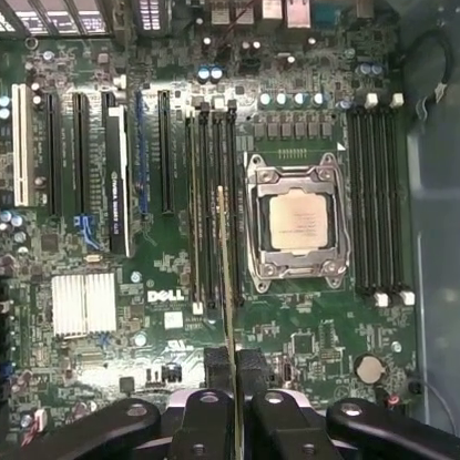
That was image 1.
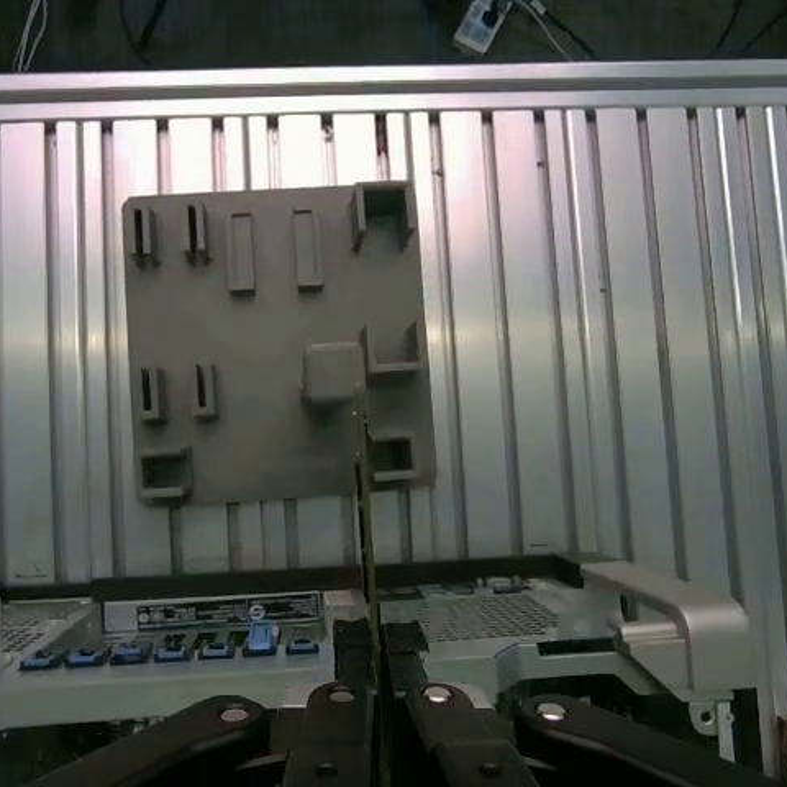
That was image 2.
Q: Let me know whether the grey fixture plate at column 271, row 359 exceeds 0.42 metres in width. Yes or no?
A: No
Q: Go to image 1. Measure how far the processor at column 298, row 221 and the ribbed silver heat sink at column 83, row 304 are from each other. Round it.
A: About 0.17 metres.
